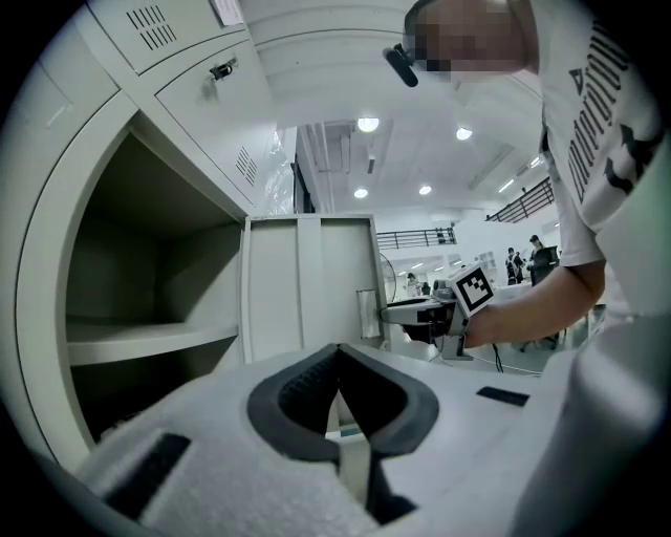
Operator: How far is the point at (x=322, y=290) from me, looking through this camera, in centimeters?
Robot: ~28.1 centimeters.
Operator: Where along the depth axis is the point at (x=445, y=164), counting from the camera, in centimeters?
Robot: ~427.8 centimeters.
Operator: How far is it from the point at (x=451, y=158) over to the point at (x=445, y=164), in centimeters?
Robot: ~29.7 centimeters.
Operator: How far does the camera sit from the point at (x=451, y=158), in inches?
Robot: ~157.7 inches.
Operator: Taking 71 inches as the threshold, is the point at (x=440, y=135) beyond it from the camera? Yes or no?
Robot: Yes.
